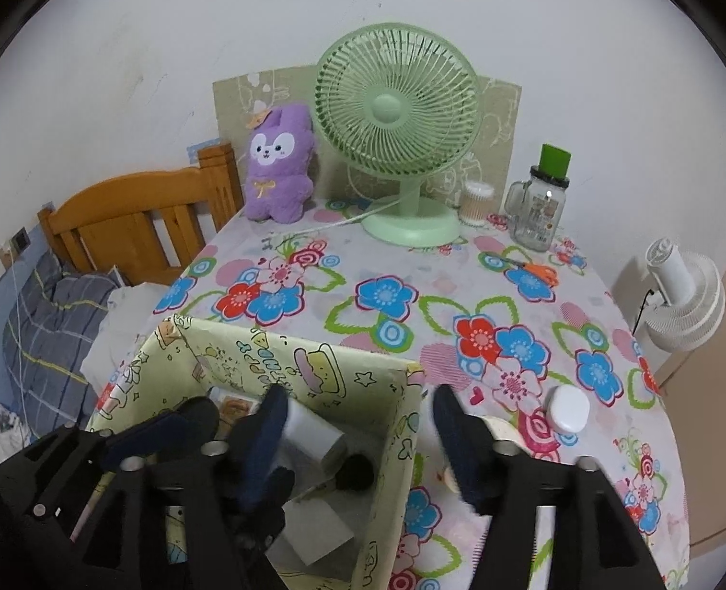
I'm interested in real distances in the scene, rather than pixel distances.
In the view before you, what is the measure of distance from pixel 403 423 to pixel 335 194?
0.533 metres

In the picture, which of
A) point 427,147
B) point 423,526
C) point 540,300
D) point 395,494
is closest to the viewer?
point 395,494

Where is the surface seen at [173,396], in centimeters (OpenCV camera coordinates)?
(-15.6, 8.1, 19.6)

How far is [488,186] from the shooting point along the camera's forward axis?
1.599 feet

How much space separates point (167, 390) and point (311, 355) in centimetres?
13.0

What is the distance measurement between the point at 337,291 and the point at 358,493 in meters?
0.240

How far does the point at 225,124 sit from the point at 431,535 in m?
0.716

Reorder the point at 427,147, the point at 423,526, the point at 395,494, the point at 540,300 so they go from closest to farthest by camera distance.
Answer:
the point at 395,494 → the point at 423,526 → the point at 427,147 → the point at 540,300

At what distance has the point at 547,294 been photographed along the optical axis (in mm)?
369

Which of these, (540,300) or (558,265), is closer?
(540,300)

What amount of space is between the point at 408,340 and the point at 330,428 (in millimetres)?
151

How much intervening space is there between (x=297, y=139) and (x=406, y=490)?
51.4 centimetres

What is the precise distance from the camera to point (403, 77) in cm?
26.6

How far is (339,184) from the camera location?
1.890 ft

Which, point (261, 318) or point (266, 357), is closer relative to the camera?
point (266, 357)

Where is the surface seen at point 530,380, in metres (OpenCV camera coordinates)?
(0.177, 0.087, 0.265)

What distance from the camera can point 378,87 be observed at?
27.8cm

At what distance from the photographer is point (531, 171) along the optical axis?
403 mm

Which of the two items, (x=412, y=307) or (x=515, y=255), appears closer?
(x=412, y=307)

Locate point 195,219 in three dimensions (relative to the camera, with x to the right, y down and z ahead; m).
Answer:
(-0.413, -0.193, 0.631)

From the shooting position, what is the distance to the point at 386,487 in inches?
4.93

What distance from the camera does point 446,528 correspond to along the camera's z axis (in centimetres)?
16.4

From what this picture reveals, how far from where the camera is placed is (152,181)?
535 mm
